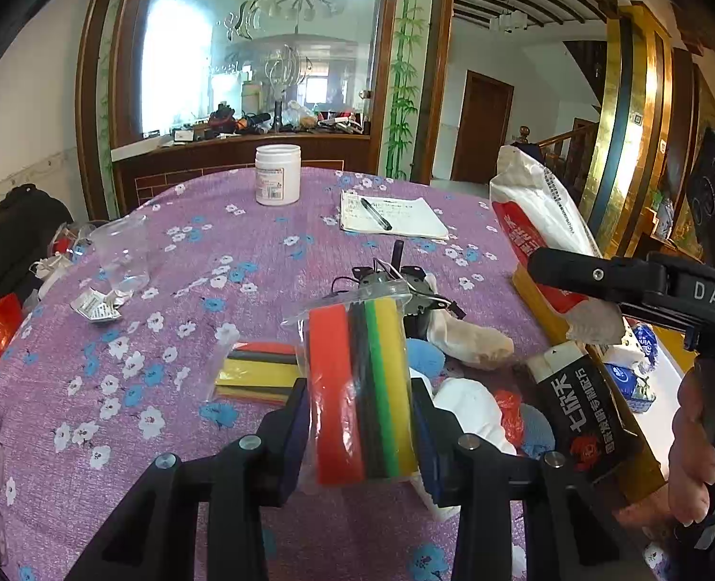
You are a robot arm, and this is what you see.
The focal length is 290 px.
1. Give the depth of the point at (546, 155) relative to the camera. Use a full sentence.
From where the picture was taken, the point at (546, 155) is about 277.8 cm away.
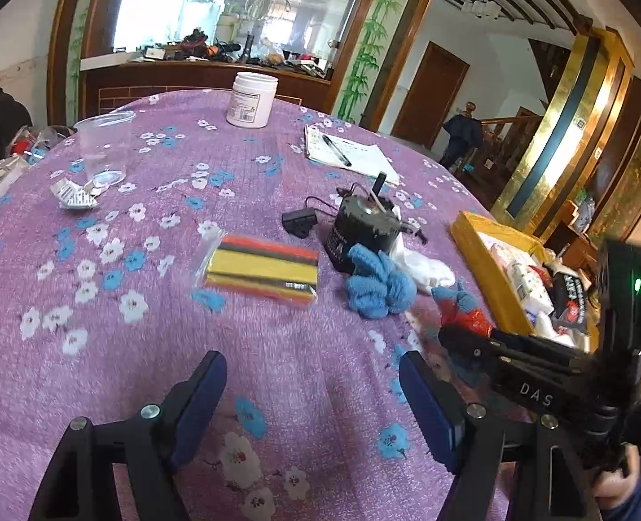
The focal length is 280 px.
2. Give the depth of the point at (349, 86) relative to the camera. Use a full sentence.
From where the picture was taken, the point at (349, 86) is about 119.8 cm away.
